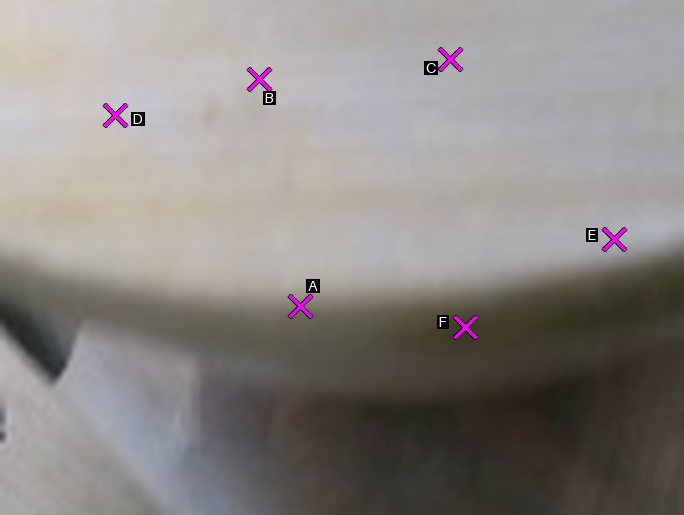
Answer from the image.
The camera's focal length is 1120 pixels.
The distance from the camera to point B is 1.6 inches.
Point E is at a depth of 1.4 inches.
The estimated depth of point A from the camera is 1.4 inches.
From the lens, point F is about 1.4 inches away.
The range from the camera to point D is 1.6 inches.
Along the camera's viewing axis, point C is 1.6 inches out.
